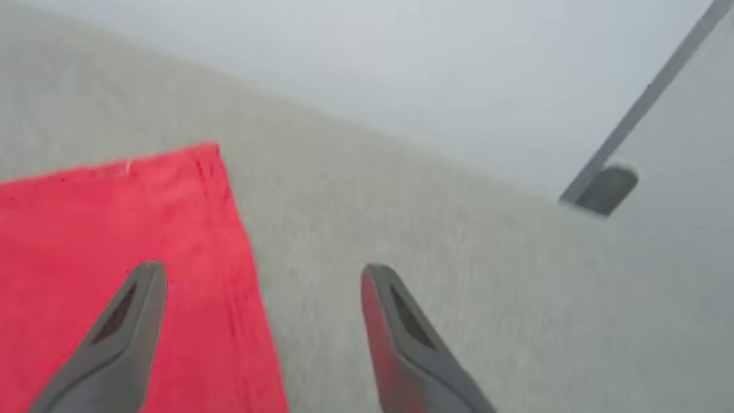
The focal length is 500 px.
> In terms of distance from the camera, by what margin does pixel column 158, row 34 exceed pixel column 72, row 57? Answer in inches. A rough figure will do. Number only.
9
> In terms of distance from the camera, by what margin does pixel column 295, row 134 exceed pixel column 166, row 185? Answer in inches. A rough figure will do. Number only.
3
> In terms of distance from the camera, by what margin does pixel column 285, row 60 exceed pixel column 59, row 193? Answer in inches. A rough figure will do. Number only.
12
> What's the distance to pixel column 149, row 96 from the camera position? Answer in inches. A rough figure will do. Number only.
15
> Not the pixel distance, the real one: how far is pixel column 166, row 185 from pixel column 295, row 134? Answer in inches. A rough figure will do. Number only.
5
